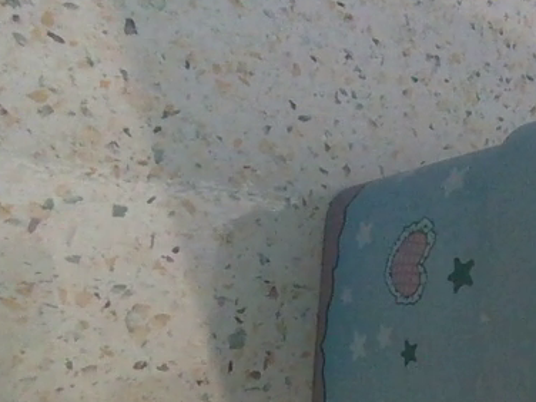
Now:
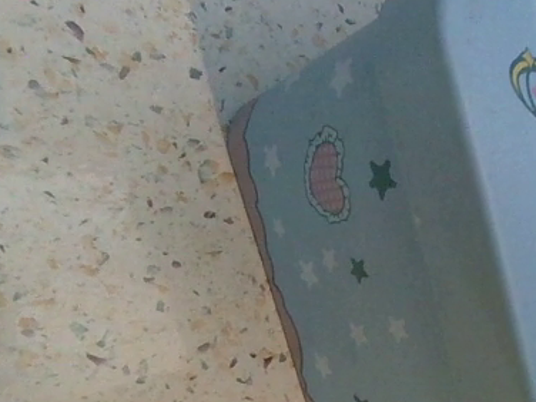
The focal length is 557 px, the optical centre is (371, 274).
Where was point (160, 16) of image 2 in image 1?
[75, 153]
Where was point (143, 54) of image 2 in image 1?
[55, 201]
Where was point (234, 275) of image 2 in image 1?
out of view
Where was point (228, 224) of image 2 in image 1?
[163, 371]
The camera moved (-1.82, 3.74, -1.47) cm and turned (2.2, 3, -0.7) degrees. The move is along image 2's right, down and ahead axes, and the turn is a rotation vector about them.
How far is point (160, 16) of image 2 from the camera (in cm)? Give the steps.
Same point in image 1: (75, 153)
Lens distortion: small
Without the rotation = (75, 153) rotated by (-2.2, -3, 0.7) degrees = (40, 168)
Disparity in y = 168 - 16 = 152 px
Pixels from centre = 168 - 274 = -106 px
Depth = (focal length × move down - pixels from centre × move ahead) / disparity = (557 × 3.74 - (-106) × (-1.47)) / 152 = (2083.18 - 155.82) / 152 = 1927.36 / 152 = 12.7 cm
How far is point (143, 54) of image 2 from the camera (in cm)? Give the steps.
Same point in image 1: (55, 201)
Lens distortion: small
Without the rotation = (55, 201) rotated by (-2.2, -3, 0.7) degrees = (18, 217)
Disparity in y = 217 - 54 = 163 px
Pixels from centre = 217 - 274 = -57 px
Depth = (focal length × move down - pixels from centre × move ahead) / disparity = (557 × 3.74 - (-57) × (-1.47)) / 163 = (2083.18 - 83.79) / 163 = 1999.39 / 163 = 12.3 cm
